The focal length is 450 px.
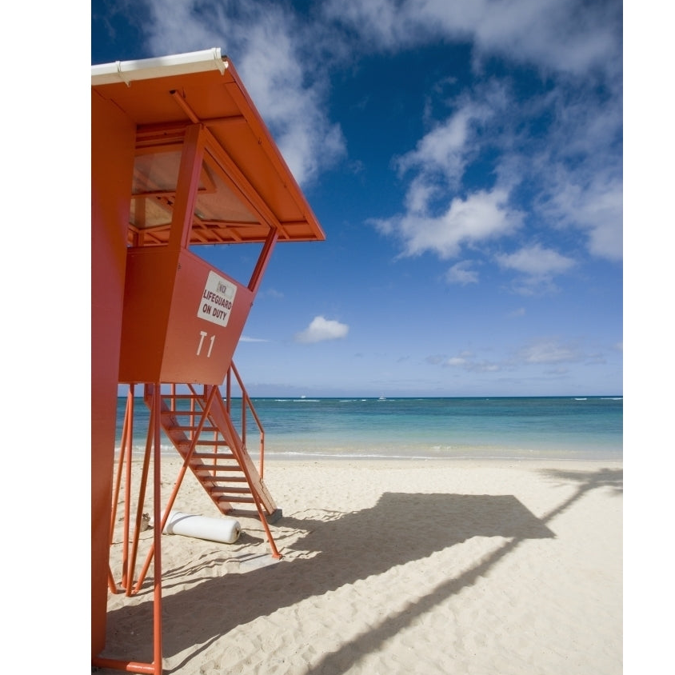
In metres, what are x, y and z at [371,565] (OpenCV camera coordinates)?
(0.47, 3.14, 6.17)

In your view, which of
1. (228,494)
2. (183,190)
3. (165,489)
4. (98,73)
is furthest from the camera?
(165,489)

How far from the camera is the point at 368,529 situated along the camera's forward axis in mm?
7988

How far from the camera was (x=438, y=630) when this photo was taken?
14.5ft

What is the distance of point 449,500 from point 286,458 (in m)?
11.4

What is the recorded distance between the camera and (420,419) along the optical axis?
46605mm

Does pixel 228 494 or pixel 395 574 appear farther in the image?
pixel 228 494

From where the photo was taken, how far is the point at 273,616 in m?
4.78

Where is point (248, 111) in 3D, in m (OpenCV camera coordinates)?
(-0.82, -2.09, 4.20)

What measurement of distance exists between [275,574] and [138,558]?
2.22 m

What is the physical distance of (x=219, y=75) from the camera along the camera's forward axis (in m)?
3.73

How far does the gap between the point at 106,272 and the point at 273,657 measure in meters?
3.68

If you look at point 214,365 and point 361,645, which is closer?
point 361,645

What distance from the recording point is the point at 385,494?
10917 mm

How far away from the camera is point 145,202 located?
6.41 m

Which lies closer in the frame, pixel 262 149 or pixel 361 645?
pixel 361 645

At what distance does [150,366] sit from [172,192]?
9.24ft

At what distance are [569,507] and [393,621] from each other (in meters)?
6.69

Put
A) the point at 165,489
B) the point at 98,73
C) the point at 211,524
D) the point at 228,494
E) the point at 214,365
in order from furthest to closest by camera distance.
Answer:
1. the point at 165,489
2. the point at 228,494
3. the point at 211,524
4. the point at 214,365
5. the point at 98,73

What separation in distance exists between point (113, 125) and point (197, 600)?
504cm

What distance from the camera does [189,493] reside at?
1078cm

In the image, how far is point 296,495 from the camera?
10795 millimetres

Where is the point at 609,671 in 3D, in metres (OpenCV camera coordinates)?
(2.33, 2.86, 3.76)
